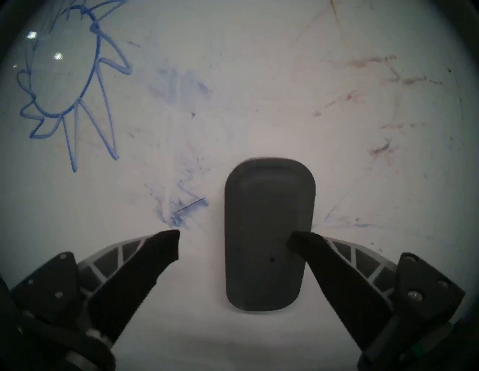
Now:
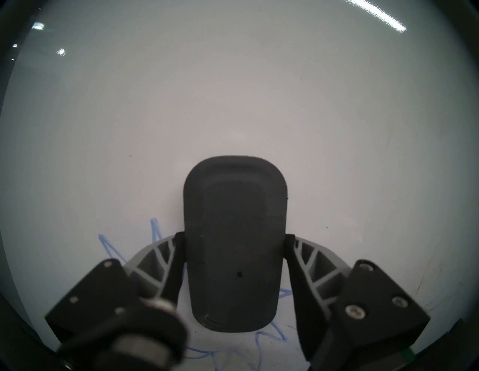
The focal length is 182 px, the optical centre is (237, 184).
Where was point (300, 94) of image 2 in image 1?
out of view
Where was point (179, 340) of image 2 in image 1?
on the gripper
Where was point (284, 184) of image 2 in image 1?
moved
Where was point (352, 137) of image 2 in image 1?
out of view
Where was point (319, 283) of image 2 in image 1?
on the gripper
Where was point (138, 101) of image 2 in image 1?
out of view
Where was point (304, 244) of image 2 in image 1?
on the gripper
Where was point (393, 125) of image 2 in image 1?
out of view
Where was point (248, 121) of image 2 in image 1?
out of view
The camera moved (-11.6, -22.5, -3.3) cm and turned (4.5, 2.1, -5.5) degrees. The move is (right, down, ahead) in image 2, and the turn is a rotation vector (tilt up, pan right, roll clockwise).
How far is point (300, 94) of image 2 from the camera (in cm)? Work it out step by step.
Same point in image 1: out of view, so can't triangulate
Estimated depth ≈ 11.1 cm
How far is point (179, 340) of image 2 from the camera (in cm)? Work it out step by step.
Same point in image 1: it moves with the camera, so can't triangulate
Estimated depth ≈ 4.5 cm
